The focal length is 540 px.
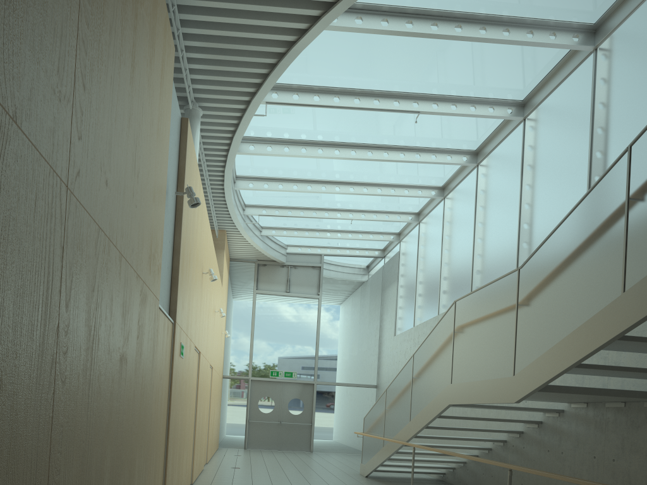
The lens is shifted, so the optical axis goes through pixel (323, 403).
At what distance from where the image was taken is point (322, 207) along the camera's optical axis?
42.3ft

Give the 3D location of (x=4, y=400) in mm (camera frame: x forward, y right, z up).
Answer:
(1669, -991, 9)

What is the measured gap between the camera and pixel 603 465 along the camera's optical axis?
5962mm

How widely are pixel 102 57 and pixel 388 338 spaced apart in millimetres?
13382

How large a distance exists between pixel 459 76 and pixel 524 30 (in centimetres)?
119

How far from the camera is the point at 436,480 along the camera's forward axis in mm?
10720

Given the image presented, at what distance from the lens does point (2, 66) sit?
60.2 inches

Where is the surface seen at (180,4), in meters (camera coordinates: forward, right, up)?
(5.36, -1.43, 3.99)

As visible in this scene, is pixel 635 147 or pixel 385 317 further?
pixel 385 317

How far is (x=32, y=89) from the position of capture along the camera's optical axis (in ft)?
5.70

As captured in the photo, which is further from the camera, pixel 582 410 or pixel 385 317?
pixel 385 317

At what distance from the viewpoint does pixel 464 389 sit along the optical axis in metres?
6.00

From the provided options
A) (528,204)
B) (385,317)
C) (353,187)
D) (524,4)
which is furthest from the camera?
(385,317)

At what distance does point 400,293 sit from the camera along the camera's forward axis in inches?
577

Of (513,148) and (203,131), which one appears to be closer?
(203,131)

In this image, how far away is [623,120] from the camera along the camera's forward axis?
19.7ft

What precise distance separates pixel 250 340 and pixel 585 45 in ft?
36.9

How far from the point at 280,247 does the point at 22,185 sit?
14.7 m

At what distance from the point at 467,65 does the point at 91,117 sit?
21.7ft

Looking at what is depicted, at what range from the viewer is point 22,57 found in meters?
1.65

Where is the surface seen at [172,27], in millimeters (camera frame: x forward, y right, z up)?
(5707, -1602, 3995)

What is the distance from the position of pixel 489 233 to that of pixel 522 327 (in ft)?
16.8

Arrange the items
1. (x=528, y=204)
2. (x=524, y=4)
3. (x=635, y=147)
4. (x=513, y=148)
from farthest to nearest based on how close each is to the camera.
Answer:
(x=513, y=148)
(x=528, y=204)
(x=524, y=4)
(x=635, y=147)
